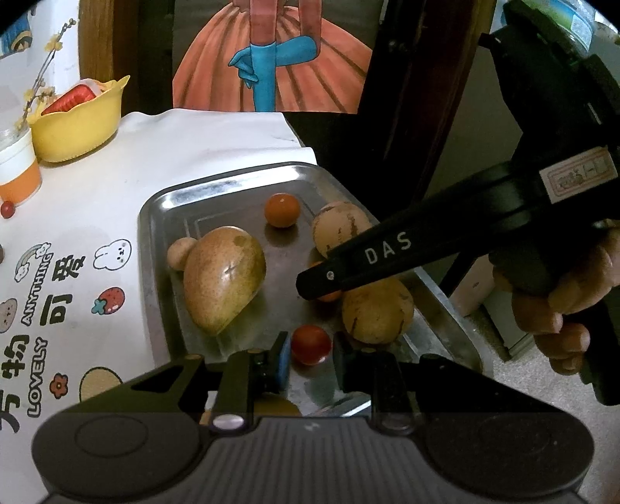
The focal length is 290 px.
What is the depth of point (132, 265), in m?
0.212
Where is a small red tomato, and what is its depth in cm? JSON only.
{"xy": [311, 344], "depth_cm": 16.4}
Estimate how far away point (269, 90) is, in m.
0.725
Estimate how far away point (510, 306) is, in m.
0.869
